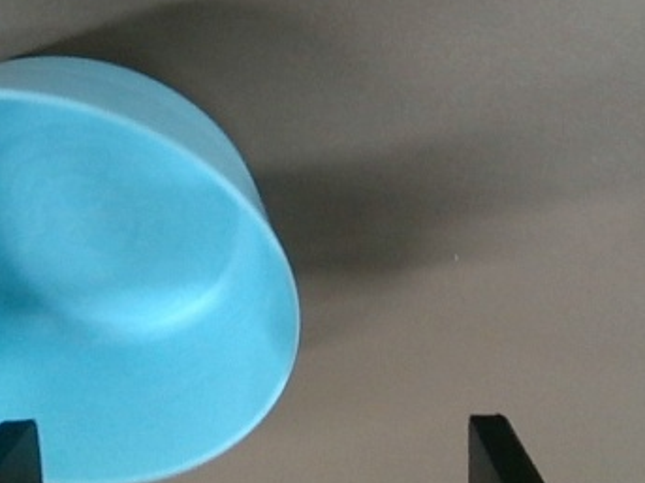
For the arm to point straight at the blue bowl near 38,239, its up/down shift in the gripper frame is 3.2 cm up.
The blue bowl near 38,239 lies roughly 9.4 cm from the fingertips.
